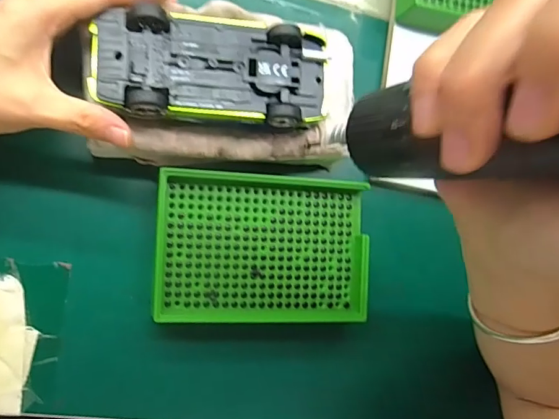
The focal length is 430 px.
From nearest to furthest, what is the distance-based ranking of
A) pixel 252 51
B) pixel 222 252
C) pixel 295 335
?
pixel 252 51
pixel 222 252
pixel 295 335

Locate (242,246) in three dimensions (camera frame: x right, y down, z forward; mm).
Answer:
(-24, 24, 270)

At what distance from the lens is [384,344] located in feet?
1.085

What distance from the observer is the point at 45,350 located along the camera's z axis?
0.236 m

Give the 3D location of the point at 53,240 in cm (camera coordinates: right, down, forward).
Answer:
(-13.6, 1.8, 24.2)

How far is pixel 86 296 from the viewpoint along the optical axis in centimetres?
24.6

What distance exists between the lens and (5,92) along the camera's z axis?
0.619 feet

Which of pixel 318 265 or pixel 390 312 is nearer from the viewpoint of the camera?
pixel 318 265

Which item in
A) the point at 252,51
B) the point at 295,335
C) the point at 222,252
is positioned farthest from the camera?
the point at 295,335

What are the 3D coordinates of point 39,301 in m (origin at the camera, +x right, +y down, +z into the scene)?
(-0.143, 0.055, 0.236)

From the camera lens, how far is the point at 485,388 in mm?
322

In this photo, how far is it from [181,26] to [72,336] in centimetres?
18.8

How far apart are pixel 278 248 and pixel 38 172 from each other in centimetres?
15.3

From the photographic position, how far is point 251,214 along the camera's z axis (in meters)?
0.274

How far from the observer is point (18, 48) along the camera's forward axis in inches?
7.52

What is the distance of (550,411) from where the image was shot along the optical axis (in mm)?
269

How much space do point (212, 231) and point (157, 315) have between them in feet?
0.199

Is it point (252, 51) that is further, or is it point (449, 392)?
point (449, 392)

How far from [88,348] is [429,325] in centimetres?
24.0

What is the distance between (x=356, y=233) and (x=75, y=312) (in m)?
0.188

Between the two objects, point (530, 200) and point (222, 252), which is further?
point (222, 252)

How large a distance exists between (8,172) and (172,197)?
95mm

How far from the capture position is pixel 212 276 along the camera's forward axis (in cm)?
26.2
